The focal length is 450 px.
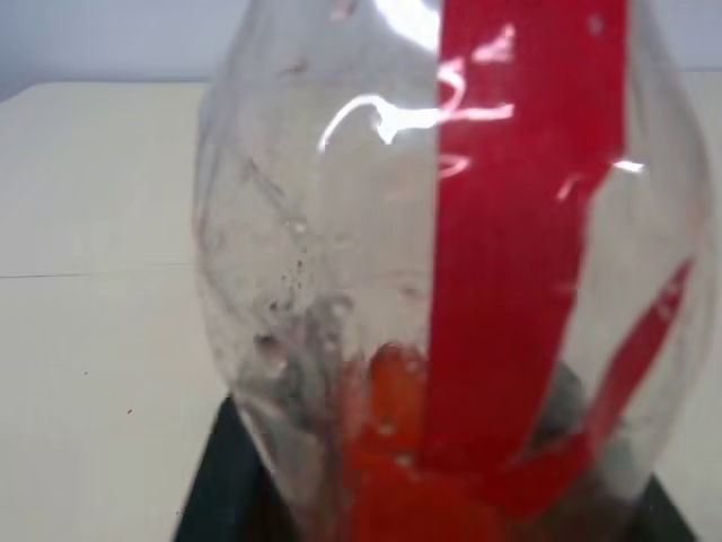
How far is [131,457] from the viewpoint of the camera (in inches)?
6.85

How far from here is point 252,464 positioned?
5.9 cm

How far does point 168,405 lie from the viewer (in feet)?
0.628

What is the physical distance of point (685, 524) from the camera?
0.067 meters

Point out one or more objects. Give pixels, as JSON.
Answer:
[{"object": "bottle", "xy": [452, 272]}]

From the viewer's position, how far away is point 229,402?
70mm

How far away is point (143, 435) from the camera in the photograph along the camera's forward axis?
0.594 ft

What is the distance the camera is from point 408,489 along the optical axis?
0.175ft

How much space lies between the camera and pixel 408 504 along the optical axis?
0.052 meters
